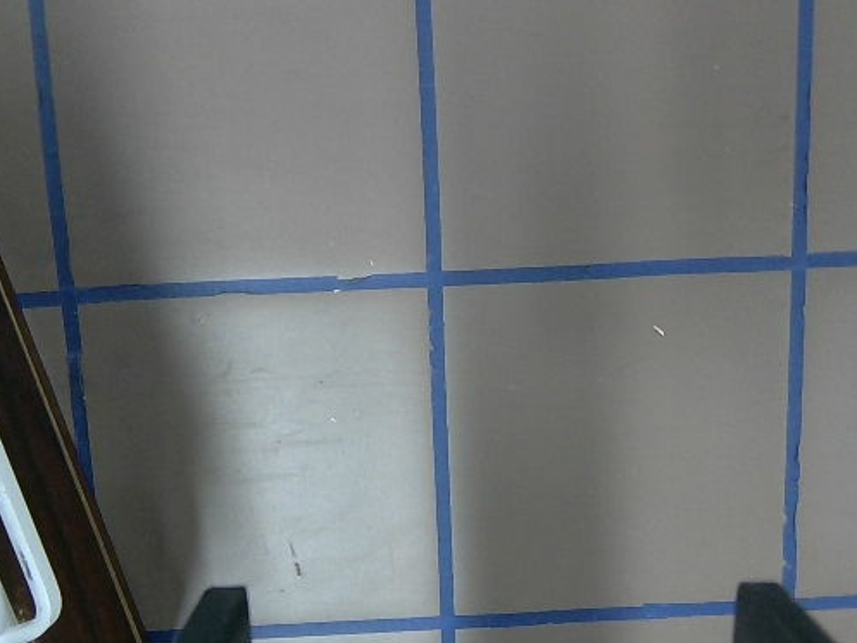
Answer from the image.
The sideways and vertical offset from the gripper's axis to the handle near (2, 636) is 215 mm left and 110 mm down.
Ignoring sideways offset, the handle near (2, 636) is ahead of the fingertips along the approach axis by 189 mm.
